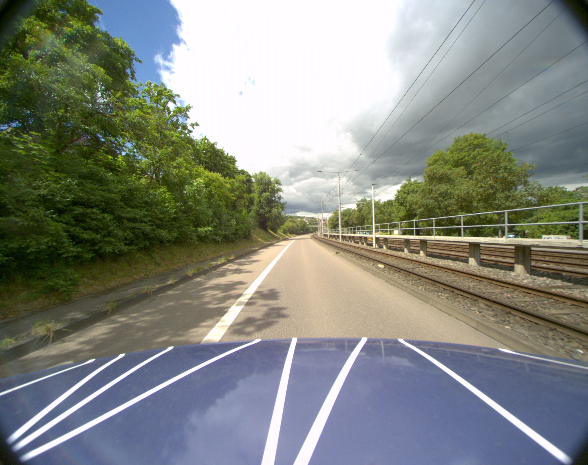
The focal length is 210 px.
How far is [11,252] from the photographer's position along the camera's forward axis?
4000 millimetres

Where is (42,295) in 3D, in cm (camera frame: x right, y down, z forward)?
(-544, 131, 444)

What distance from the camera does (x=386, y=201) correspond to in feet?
239

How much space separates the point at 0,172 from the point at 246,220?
18938 millimetres

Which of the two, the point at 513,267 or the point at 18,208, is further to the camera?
the point at 513,267

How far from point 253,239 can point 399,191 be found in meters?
24.3

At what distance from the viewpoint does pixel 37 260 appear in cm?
460

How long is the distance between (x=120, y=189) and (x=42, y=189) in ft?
10.5

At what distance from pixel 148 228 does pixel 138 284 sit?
85.7 inches

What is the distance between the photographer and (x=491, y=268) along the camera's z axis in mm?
8258

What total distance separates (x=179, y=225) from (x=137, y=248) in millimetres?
2952

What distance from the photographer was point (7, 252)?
3964 millimetres

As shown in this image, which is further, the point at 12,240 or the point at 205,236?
the point at 205,236

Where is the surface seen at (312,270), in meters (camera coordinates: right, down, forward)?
(0.73, 1.53, 8.82)

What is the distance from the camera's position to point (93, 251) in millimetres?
6633

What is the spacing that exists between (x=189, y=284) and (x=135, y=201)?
4.15m

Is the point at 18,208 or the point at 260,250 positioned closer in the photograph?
the point at 18,208

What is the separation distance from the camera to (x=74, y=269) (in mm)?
5737

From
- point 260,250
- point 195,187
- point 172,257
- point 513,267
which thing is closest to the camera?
point 513,267

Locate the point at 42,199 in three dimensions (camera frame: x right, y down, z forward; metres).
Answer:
(-5.56, -0.76, 4.55)

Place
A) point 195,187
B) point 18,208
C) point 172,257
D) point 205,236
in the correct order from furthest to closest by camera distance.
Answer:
point 205,236
point 195,187
point 172,257
point 18,208

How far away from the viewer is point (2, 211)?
3.96 meters

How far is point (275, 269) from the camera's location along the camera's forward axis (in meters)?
9.42
